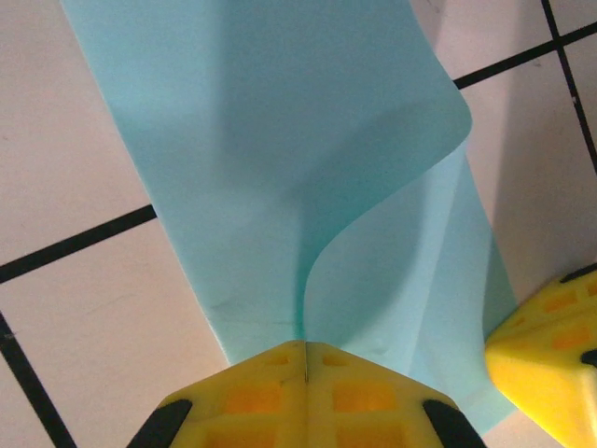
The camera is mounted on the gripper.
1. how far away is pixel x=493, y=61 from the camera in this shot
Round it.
Roughly 5 inches.
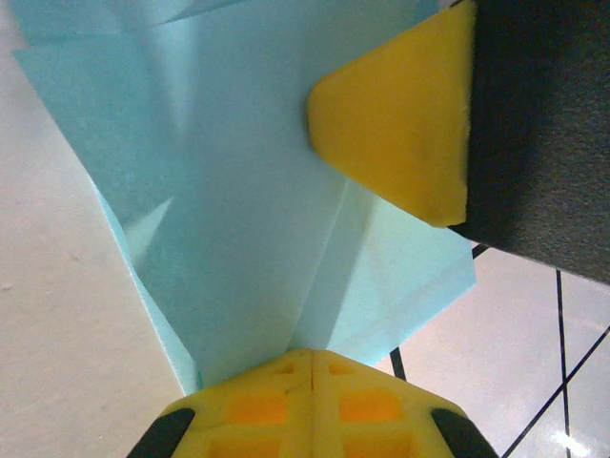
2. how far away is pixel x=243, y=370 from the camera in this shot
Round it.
Roughly 3 inches.
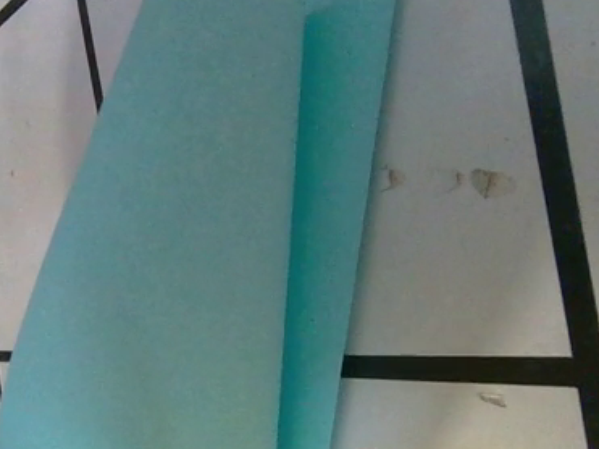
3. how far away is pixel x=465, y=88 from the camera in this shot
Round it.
Roughly 4 inches.
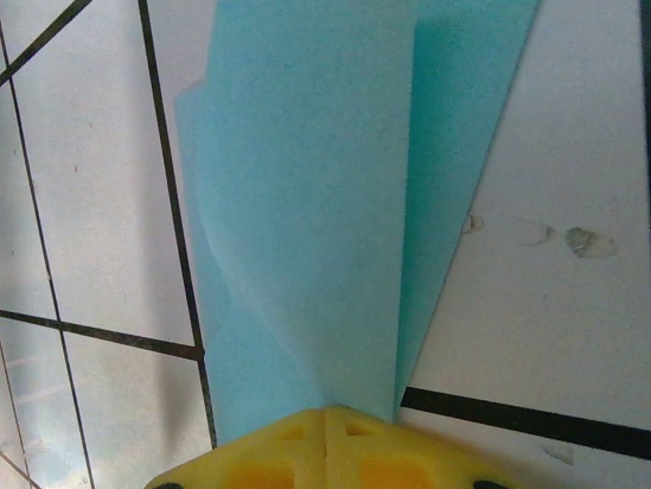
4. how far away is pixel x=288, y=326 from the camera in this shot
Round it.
Roughly 4 inches.
